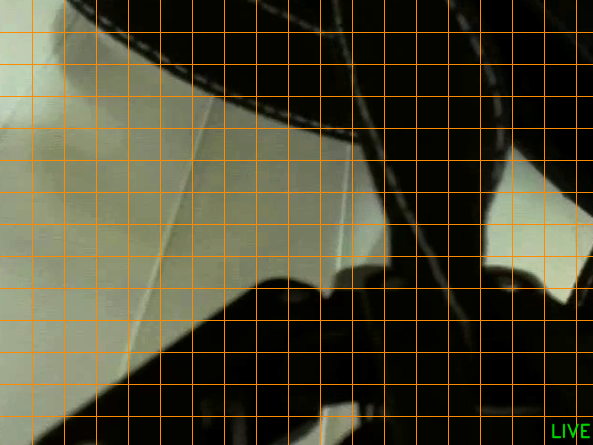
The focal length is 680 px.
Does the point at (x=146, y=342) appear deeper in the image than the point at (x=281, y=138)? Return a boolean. false
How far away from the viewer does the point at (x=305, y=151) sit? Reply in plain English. Relative to the camera, the point at (x=305, y=151) sits at a depth of 37.4cm.
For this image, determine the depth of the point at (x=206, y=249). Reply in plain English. The scene depth at the point at (x=206, y=249) is 30.5cm.
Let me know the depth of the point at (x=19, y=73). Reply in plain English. Seen from the camera, the point at (x=19, y=73) lies at a depth of 31.4cm.
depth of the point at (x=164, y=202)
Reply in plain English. From the lens, the point at (x=164, y=202) is about 30.9cm away.
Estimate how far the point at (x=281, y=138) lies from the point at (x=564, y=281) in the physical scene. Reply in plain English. The estimated distance from the point at (x=281, y=138) to the point at (x=564, y=281) is 19.0cm.
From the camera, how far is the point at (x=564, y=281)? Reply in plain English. The camera is separated from the point at (x=564, y=281) by 40.9cm.
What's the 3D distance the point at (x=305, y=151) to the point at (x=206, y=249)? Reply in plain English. A straight line from the point at (x=305, y=151) to the point at (x=206, y=249) would be 9.7cm long.
